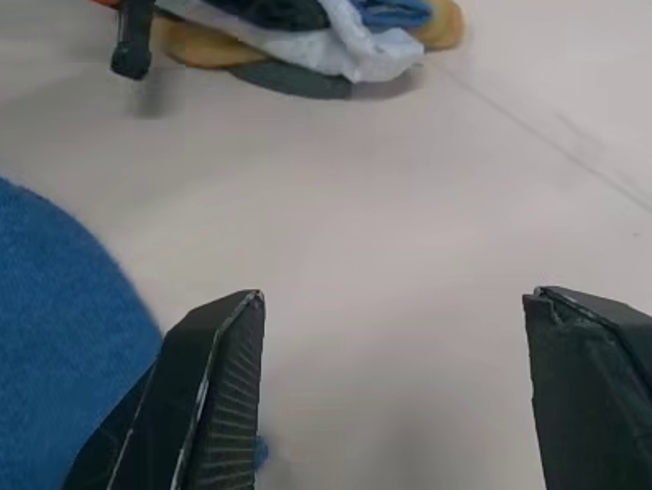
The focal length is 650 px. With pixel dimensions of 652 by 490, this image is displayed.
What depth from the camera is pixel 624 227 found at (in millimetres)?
274

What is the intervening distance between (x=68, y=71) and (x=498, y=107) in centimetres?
20.2

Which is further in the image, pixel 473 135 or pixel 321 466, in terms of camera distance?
pixel 473 135

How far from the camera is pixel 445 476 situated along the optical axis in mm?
169

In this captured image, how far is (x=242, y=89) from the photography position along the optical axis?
290mm

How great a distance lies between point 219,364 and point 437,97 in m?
0.267

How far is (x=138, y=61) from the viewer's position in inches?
9.58

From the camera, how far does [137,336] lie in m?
0.182

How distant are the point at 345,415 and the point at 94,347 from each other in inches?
2.82

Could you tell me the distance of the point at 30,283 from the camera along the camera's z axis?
0.619ft

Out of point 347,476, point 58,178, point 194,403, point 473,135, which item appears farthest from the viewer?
point 473,135

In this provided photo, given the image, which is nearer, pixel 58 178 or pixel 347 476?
pixel 347 476

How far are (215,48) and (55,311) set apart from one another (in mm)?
159

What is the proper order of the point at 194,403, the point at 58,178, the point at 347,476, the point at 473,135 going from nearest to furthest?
the point at 194,403 → the point at 347,476 → the point at 58,178 → the point at 473,135

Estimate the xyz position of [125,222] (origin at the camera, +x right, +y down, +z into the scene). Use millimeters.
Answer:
(-68, -7, 220)

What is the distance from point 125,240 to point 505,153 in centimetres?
17.4

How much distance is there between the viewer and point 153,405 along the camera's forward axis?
0.069 metres

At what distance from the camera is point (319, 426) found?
17.6cm

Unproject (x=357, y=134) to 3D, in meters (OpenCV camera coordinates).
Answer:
(0.014, -0.048, 0.283)

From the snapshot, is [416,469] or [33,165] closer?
[416,469]

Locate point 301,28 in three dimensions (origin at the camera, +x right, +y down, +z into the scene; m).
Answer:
(-0.011, -0.098, 0.293)

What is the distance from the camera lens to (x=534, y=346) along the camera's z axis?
0.097 m

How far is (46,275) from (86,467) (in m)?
0.140
